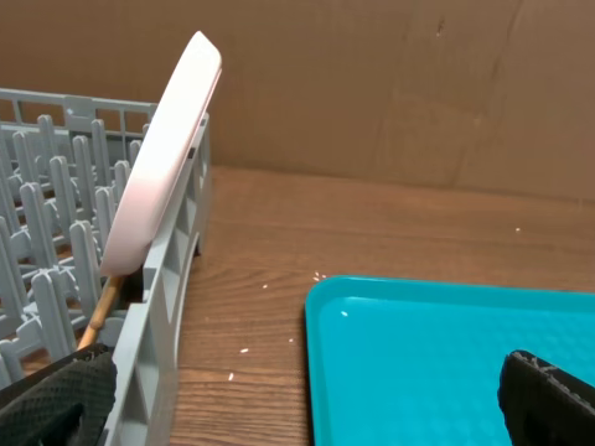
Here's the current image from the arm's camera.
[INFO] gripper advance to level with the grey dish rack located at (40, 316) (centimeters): 11.1
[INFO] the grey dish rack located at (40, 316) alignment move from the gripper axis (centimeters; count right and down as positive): [-15.4, 7.6]
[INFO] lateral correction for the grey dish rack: left
